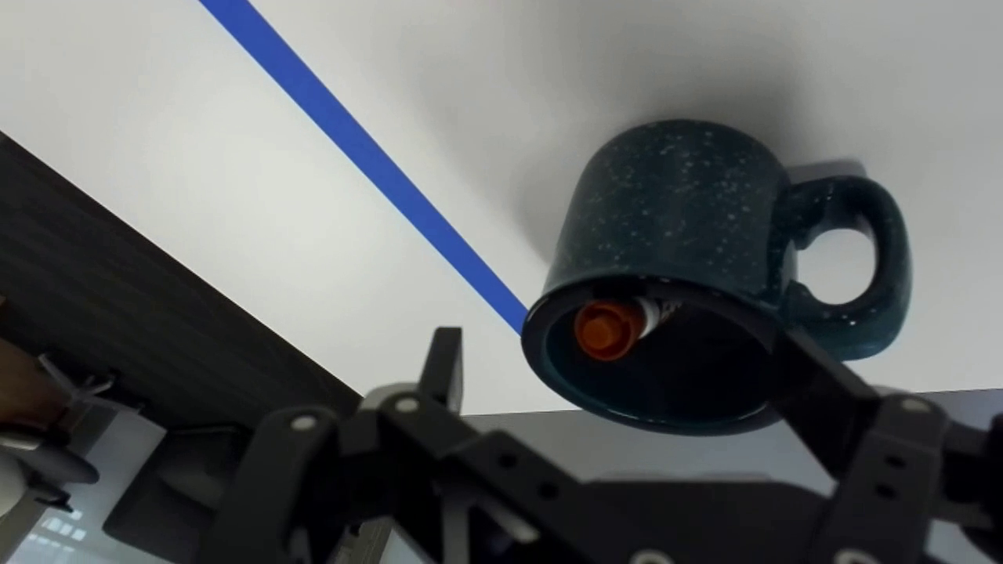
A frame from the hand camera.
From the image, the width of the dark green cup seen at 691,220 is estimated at 0.112 m.
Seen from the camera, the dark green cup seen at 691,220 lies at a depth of 0.189 m.
